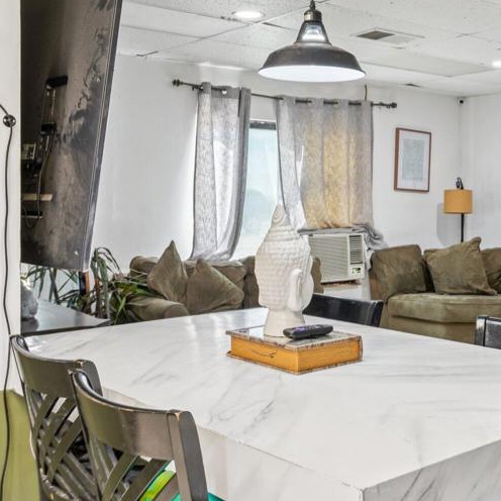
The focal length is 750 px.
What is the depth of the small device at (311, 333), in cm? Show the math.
Opposite edges: (283, 335), (333, 328)
Physical span ≈ 13.3 cm
Span in pixels = √((333 − 283)² + (335 − 328)²) = 50 px
Depth = focal length × physical span ÷ span in pixels = 750 × 13.3 ÷ 50 = 199.5 cm
